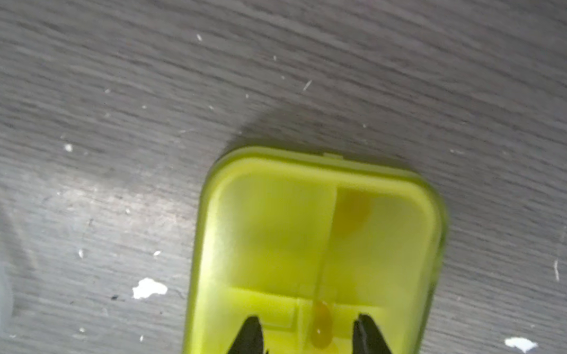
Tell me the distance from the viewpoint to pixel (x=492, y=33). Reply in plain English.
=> Looks like 9.5 cm.
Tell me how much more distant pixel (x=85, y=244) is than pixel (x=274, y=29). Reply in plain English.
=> 2.4 cm more distance.
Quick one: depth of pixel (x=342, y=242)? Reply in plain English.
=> The camera is 10.5 cm from pixel (x=342, y=242).
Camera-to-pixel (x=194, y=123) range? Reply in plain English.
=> It's about 10.8 cm away.
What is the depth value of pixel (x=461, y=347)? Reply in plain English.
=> Around 13.2 cm.
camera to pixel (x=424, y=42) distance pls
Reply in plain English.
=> Close to 9.7 cm.
